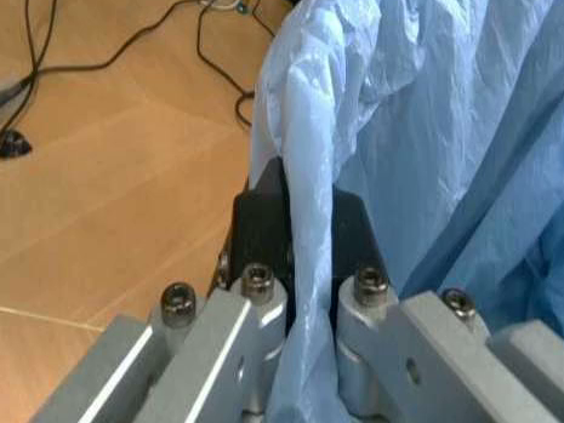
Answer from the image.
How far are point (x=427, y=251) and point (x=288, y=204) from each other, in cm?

approximately 8.2 centimeters

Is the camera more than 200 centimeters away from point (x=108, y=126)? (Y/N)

N

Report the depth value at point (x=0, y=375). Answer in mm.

approximately 508 millimeters

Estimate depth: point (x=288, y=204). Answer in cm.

approximately 10.3 centimeters

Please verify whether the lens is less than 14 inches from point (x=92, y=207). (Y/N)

N

